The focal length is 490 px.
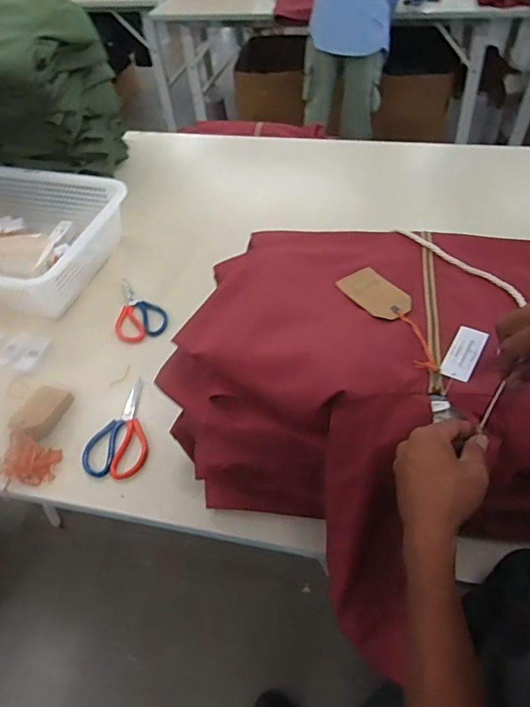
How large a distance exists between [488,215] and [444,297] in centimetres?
106.2

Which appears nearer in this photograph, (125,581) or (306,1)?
(125,581)

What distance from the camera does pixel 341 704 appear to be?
3.693ft

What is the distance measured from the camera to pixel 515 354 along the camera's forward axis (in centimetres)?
45.8

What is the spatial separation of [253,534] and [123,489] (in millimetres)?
211

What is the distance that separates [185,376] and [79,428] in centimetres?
34.0

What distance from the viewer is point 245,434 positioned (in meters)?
0.556

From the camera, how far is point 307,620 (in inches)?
49.89

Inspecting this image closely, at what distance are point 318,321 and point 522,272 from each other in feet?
1.013

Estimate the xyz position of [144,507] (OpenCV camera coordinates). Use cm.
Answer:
(-17.8, 22.7, 71.4)

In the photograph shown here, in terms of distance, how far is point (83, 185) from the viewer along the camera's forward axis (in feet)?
3.617

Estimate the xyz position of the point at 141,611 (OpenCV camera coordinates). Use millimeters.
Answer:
(-332, 692, 1301)

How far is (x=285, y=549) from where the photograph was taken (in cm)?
67.7

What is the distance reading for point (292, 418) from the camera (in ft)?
1.713

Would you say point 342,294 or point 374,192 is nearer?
point 342,294

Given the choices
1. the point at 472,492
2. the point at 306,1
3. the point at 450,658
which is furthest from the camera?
the point at 306,1

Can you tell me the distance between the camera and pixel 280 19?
2.251 meters

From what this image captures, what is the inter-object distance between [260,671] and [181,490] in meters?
0.753

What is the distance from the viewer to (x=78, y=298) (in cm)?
100.9

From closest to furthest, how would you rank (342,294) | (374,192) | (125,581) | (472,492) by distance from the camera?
(472,492), (342,294), (125,581), (374,192)

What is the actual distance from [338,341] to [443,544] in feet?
0.800

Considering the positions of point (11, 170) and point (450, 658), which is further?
point (11, 170)

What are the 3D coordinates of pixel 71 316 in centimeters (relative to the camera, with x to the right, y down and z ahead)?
(-38.6, -7.3, 96.9)
